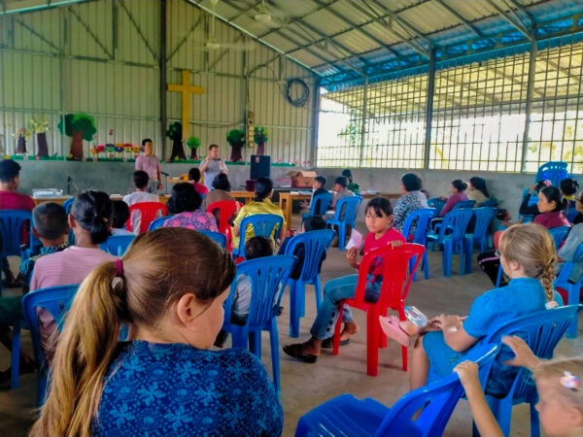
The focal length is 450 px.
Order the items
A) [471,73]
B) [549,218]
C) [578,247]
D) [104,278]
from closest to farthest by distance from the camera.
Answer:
[104,278] < [578,247] < [549,218] < [471,73]

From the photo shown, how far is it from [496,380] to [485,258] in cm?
246

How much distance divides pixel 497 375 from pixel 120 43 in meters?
11.4

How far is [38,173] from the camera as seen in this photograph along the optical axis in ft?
28.4

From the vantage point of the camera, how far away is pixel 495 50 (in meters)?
7.98

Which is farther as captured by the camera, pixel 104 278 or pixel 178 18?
pixel 178 18

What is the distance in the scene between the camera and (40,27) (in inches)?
392

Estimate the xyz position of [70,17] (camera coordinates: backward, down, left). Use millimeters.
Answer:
(-10234, -4528, 4989)

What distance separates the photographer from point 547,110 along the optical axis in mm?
7094

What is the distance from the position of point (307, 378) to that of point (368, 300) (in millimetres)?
554

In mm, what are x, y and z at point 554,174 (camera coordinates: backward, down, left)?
(-6242, -609, -3618)

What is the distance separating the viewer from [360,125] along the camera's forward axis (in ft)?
37.6

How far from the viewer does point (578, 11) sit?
6.66 m

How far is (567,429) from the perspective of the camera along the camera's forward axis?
1.09 m

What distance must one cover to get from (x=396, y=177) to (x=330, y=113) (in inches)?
165

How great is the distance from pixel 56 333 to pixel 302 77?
492 inches

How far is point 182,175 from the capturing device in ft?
32.5

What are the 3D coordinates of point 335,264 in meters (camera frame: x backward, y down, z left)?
(-5.54, 0.56, -0.54)

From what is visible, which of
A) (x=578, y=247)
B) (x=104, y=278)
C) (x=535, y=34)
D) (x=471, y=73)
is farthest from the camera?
(x=471, y=73)

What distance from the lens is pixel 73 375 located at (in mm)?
848

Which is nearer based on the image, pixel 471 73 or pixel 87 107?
pixel 471 73

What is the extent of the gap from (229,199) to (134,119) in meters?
7.52

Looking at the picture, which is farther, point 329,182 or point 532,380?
point 329,182
